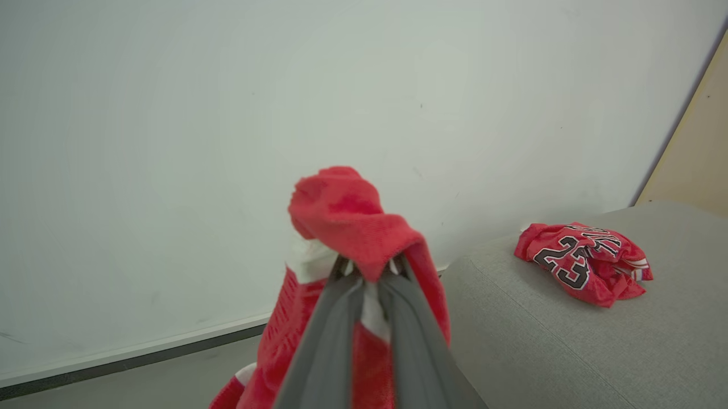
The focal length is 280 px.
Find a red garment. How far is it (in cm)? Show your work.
Location: (595, 262)
Edge pixels: (573, 296), (596, 228)
Apparent size = √((596 − 573)² + (296 − 228)²) = 72 px
Physical size ≈ 12.5 cm
Depth = focal length × physical size ÷ apparent size = 280 × 12.5 ÷ 72 = 48.6 cm
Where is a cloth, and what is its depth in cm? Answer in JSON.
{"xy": [344, 226], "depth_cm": 8.5}
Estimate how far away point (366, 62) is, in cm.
55.1
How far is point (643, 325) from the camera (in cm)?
42.4
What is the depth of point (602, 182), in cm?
116.2
